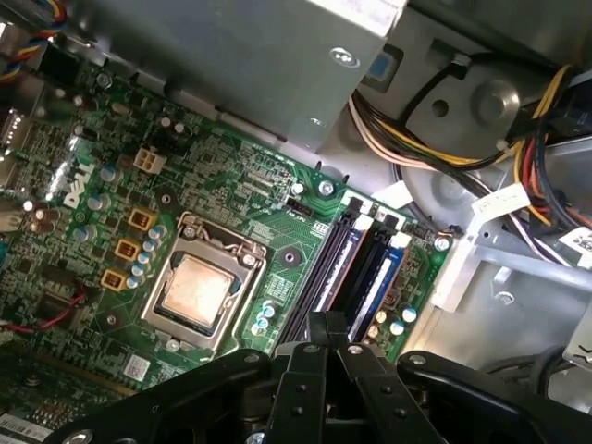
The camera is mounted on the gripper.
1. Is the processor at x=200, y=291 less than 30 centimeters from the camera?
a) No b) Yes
b
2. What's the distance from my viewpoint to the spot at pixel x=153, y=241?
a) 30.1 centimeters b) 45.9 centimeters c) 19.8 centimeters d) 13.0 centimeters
c
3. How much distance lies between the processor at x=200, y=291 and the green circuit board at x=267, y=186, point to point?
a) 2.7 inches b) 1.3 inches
a
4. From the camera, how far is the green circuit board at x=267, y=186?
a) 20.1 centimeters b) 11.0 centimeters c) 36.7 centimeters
a
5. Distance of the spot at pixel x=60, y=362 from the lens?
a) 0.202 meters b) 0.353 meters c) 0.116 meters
a
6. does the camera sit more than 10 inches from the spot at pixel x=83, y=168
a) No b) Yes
a
